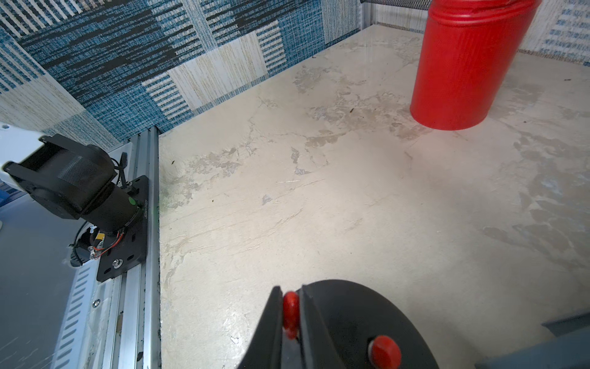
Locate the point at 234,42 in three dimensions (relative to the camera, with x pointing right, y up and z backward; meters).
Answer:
(-0.156, 0.355, -0.565)

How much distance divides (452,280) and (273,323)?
0.710ft

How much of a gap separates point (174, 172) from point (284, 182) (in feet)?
0.84

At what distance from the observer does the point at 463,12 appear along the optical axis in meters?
0.22

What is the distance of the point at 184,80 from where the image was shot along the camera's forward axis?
56.5cm

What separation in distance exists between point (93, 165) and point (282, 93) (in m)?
0.39

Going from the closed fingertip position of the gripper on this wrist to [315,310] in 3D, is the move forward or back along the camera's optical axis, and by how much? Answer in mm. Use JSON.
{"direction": "back", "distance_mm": 18}

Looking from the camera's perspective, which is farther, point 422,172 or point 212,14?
point 212,14

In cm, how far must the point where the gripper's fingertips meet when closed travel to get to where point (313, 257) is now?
16.2

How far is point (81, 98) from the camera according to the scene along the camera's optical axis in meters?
0.49

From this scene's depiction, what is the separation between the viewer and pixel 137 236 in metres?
0.34

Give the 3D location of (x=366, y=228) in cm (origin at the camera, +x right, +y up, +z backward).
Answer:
(9.2, -5.2, -25.8)

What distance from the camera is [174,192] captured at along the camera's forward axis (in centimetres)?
39.4

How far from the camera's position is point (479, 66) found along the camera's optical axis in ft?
0.82

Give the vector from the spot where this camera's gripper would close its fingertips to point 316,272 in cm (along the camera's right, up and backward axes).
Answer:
(2.9, -4.6, -14.5)

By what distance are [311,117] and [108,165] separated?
0.35 meters

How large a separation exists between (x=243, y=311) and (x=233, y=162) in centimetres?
24.9

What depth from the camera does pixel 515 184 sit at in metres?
0.24

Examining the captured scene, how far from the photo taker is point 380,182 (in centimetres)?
29.2

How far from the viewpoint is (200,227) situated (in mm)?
325

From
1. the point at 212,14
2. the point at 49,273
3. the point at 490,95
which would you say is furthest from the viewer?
the point at 212,14

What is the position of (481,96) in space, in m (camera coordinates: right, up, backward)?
(0.254, 0.108, -0.277)

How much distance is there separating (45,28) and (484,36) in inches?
29.12

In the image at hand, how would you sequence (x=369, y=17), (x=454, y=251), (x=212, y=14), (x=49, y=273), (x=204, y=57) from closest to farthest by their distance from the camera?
(x=454, y=251)
(x=49, y=273)
(x=212, y=14)
(x=204, y=57)
(x=369, y=17)

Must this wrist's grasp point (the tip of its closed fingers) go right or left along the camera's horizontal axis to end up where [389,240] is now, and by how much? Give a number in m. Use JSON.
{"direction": "right", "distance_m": 0.114}

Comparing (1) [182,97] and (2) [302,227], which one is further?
(1) [182,97]

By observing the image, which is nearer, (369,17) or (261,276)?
(261,276)
